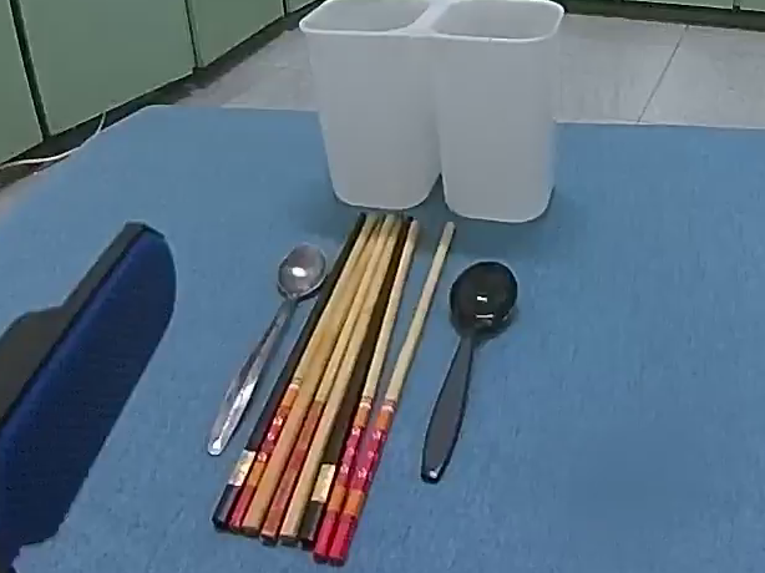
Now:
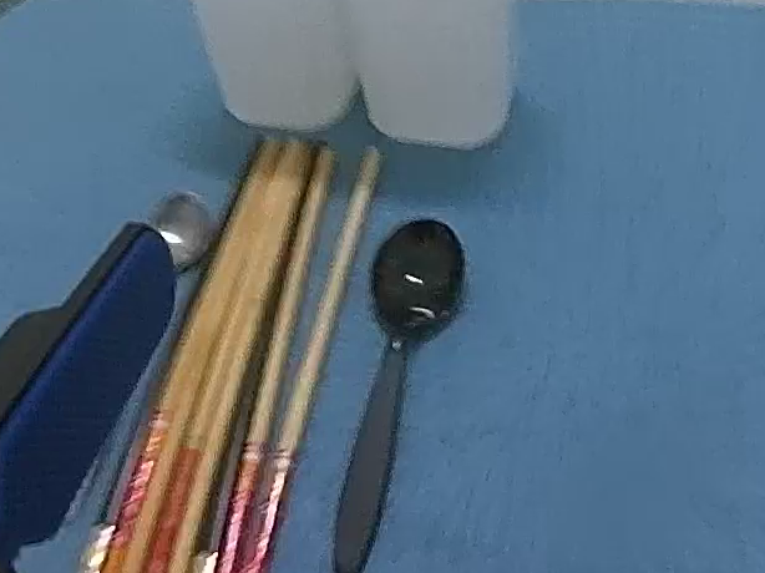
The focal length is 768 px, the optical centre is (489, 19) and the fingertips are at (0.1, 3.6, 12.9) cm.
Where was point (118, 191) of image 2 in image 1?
[254, 245]
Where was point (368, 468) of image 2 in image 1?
[446, 414]
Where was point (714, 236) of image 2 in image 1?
[700, 281]
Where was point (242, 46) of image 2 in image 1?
[353, 146]
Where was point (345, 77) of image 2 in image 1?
[430, 171]
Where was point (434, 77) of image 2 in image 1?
[497, 170]
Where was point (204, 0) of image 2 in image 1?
[327, 112]
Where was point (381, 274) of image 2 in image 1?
[457, 296]
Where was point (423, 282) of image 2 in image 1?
[488, 300]
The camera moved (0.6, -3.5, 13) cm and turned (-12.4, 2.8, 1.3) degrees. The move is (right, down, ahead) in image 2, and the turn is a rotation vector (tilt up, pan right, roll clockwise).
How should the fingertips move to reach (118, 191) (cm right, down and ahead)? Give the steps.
In image 1: (254, 245)
Lens distortion: noticeable, but triangulation still works here
Without the rotation = (254, 245) rotated by (12.4, -2.8, -1.3) degrees = (226, 80)
Parallax in y = 80 - 191 = -111 px
Pixels from centre = 80 - 19 = 61 px
Depth = (focal length * move down - pixels from centre * move ahead) / parallax = (768 * (-3.5) - 61 * 13) / (-111) = (-2688 - 793) / (-111) = -3481 / (-111) = 31.4 cm
Right of the camera: about -16.9 cm
Down from the camera: about 7.8 cm
Offset = (right, down, depth) - fingertips = (-16.9, 7.8, 31.4) - (0.1, 3.6, 12.9) = (-17.0, 4.2, 18.5) cm
Would closing now pinch that exact spot? no
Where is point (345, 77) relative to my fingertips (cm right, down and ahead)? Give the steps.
In image 1: (430, 171)
Lens distortion: small
Without the rotation = (430, 171) rotated by (12.4, -2.8, -1.3) degrees = (395, 5)
Parallax in y = 5 - 77 = -72 px
Pixels from centre = 5 - 19 = -14 px
Depth = (focal length * move down - pixels from centre * move ahead) / parallax = (768 * (-3.5) - (-14) * 13) / (-72) = (-2688 - (-182)) / (-72) = -2506 / (-72) = 34.8 cm
Right of the camera = (x - centre x) * depth / focal length = (345 - 489) * 34.8 / 768 = -6.5 cm
Down from the camera = (y - centre y) * depth / focal length = (77 - 19) * 34.8 / 768 = 2.6 cm
Offset = (right, down, depth) - fingertips = (-6.5, 2.6, 34.8) - (0.1, 3.6, 12.9) = (-6.6, -1.0, 21.9) cm
Would closing now pinch that exact spot? no
